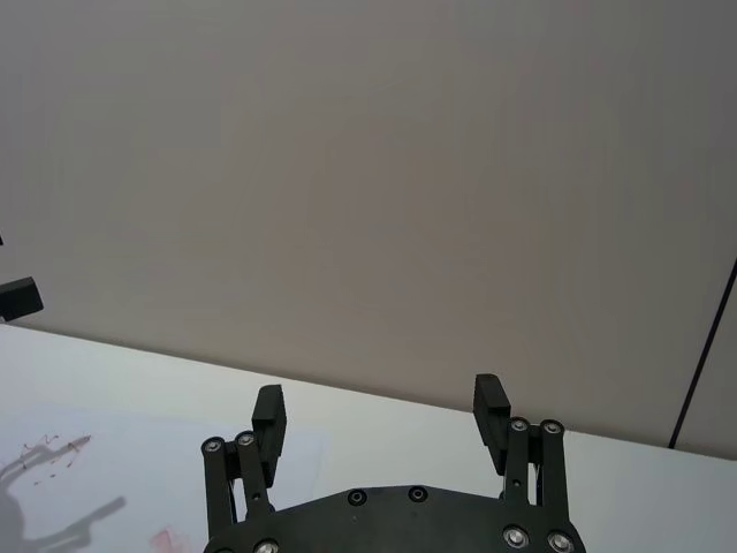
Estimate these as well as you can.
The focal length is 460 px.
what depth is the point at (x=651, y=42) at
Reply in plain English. The estimated depth of the point at (x=651, y=42) from the camera is 0.297 metres.
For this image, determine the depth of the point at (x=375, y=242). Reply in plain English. From the look of it, the point at (x=375, y=242) is 0.399 metres from the camera.
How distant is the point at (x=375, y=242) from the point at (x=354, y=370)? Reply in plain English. The estimated distance from the point at (x=375, y=242) to the point at (x=354, y=370) is 0.140 metres.
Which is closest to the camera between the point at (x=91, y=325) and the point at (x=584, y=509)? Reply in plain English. Of the point at (x=91, y=325) and the point at (x=584, y=509), nearest the camera position is the point at (x=584, y=509).
